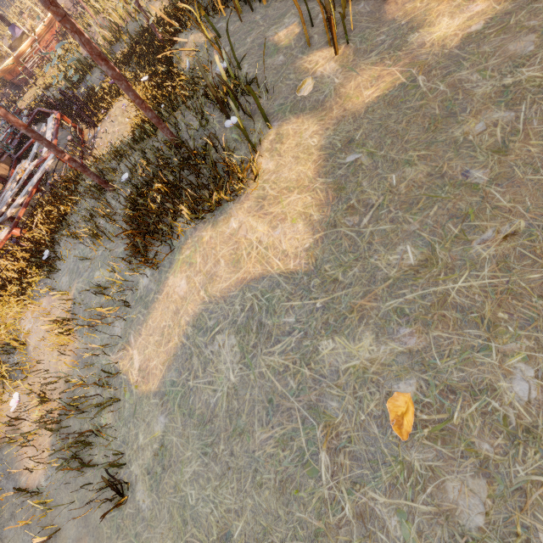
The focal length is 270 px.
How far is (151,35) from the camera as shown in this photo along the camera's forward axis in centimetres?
1249

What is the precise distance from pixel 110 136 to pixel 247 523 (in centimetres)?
1242

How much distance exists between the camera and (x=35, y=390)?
18.6 ft

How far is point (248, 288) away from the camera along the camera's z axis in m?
3.76

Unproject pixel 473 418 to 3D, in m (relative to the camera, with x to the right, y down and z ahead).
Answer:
(1.64, 1.19, 2.20)

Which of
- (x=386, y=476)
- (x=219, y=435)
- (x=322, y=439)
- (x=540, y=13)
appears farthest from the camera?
(x=540, y=13)

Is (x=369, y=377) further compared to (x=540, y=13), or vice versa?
(x=540, y=13)

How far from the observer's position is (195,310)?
13.3 ft

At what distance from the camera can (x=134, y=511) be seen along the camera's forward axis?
11.2 feet

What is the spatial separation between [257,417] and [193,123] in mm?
5827

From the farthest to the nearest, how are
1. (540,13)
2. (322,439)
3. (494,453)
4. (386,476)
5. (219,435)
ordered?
(540,13) → (219,435) → (322,439) → (386,476) → (494,453)

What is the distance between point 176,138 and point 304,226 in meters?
3.51

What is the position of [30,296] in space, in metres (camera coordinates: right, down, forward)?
(-5.95, 0.62, 6.72)

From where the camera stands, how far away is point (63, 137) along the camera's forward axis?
41.7 ft

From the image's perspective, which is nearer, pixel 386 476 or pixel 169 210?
pixel 386 476

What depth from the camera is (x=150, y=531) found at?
3.20 metres

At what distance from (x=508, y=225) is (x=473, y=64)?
2.50 metres

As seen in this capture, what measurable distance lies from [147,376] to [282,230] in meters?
2.97

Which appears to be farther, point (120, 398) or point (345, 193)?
point (120, 398)

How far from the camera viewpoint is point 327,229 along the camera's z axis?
11.7 feet

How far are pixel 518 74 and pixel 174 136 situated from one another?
5.42 meters

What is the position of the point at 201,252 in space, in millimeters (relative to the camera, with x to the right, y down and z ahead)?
(-1130, -308, 4383)

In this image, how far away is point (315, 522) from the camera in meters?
2.43
